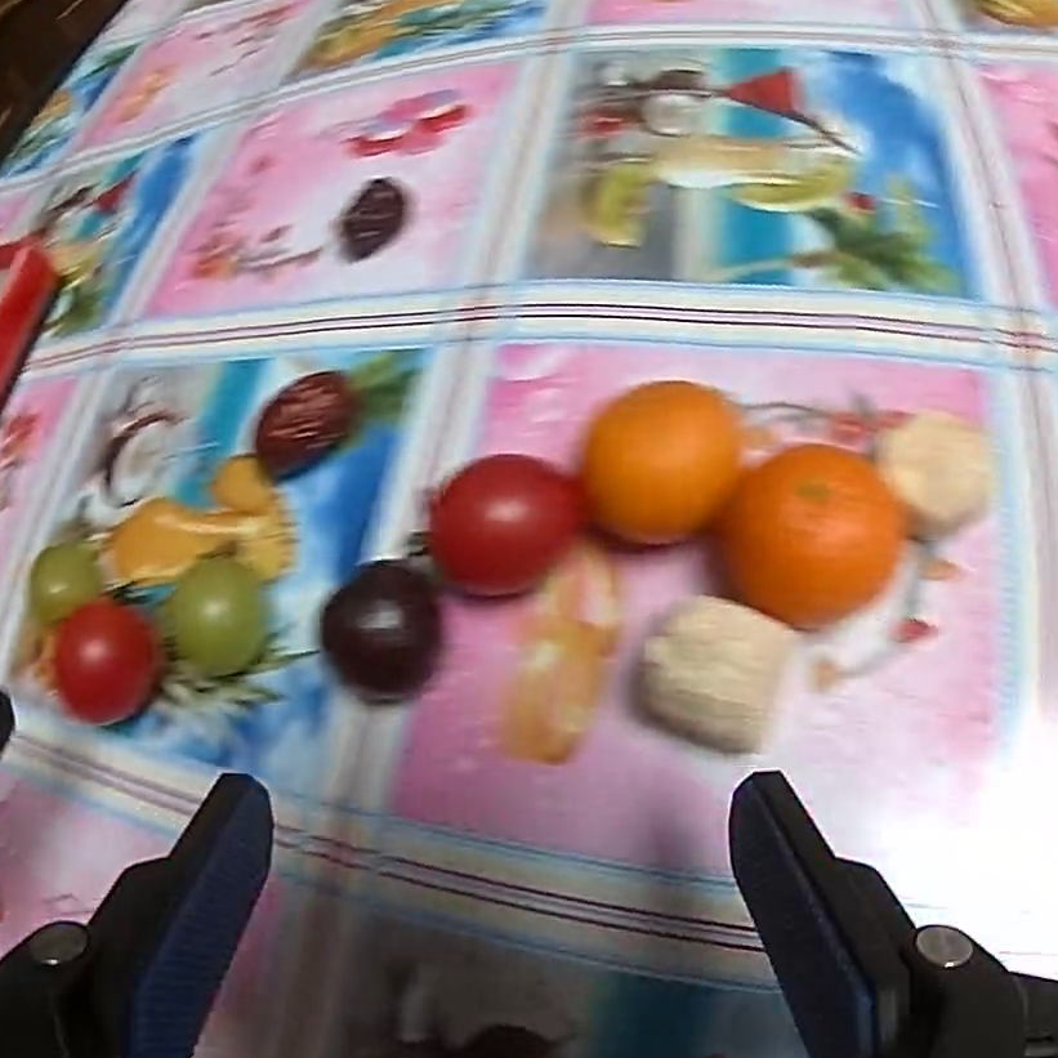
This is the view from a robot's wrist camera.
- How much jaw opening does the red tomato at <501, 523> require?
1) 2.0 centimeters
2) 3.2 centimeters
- 2)
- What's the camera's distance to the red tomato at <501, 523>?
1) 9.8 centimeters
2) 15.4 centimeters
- 2)
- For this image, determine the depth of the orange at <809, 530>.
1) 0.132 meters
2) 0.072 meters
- 1)
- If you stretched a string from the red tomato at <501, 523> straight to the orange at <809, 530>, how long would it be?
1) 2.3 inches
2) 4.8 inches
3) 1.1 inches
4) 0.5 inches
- 1)
